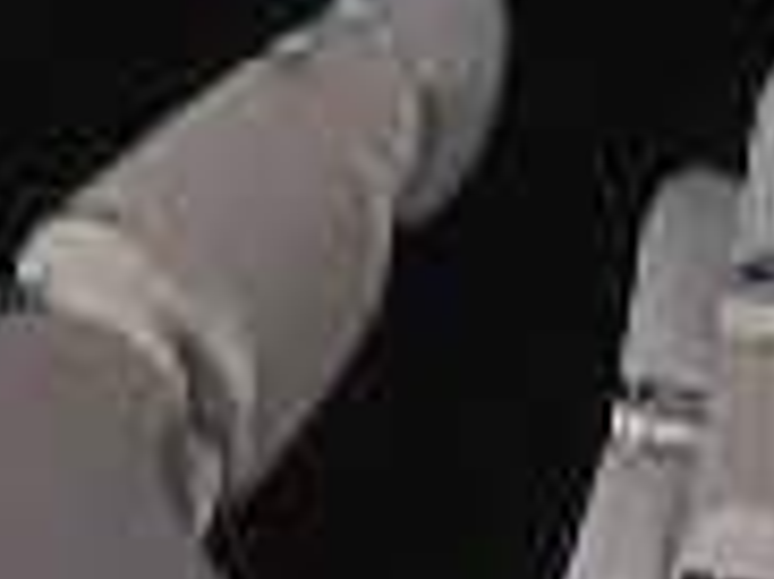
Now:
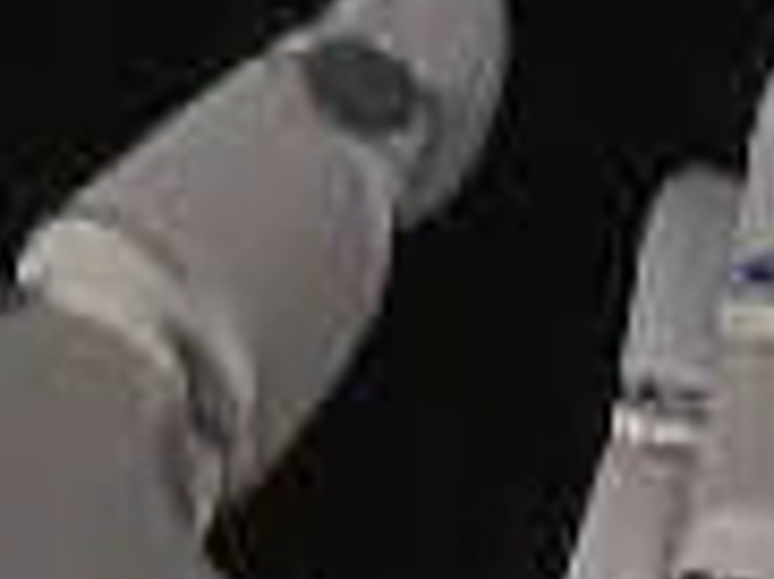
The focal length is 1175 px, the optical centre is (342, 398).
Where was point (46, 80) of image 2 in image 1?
[51, 96]
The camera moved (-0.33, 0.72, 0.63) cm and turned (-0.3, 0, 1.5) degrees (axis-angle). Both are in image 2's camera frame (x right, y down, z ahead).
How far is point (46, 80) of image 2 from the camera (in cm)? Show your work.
Match in image 1: (51, 96)
Lens distortion: too large to triangulate
Estimated depth ~ 70.3 cm
